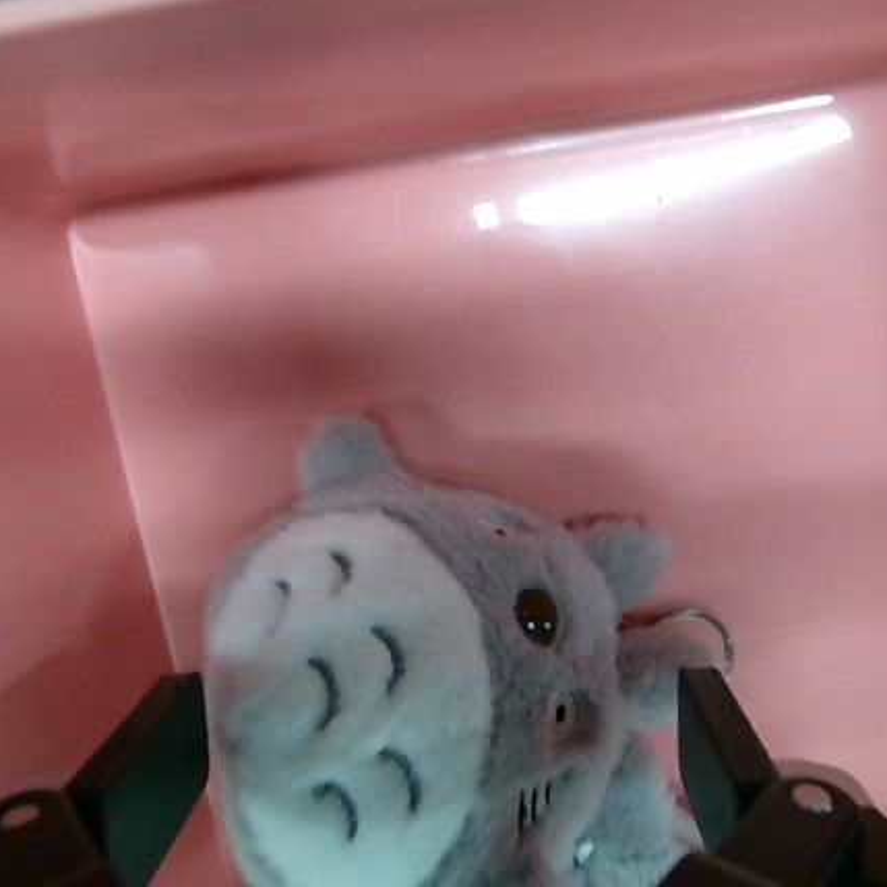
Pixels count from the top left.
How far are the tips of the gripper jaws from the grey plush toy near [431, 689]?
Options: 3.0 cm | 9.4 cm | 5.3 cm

3.0 cm

